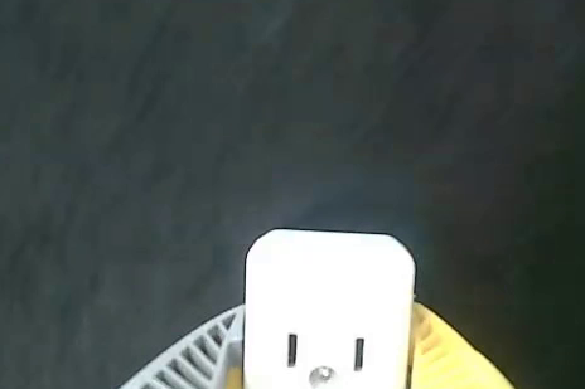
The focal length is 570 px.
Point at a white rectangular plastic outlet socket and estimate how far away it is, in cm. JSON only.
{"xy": [328, 384], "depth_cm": 10.5}
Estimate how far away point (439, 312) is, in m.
0.12
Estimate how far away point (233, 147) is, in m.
0.12
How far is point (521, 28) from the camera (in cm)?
10.9
